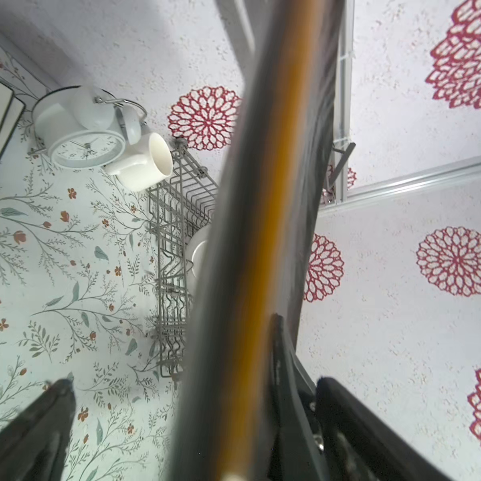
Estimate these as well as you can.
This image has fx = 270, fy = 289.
Query: Which direction, up or down in its own view, must the hand go to point right at the alarm clock?
Result: Up
Query: Please say whether the alarm clock lies to the right of the robot's hand. Yes or no?
Result: No
Query: what's the forward distance to the alarm clock from the fingertips along the gripper's axis
Measure in inches.
Result: 10.4 inches
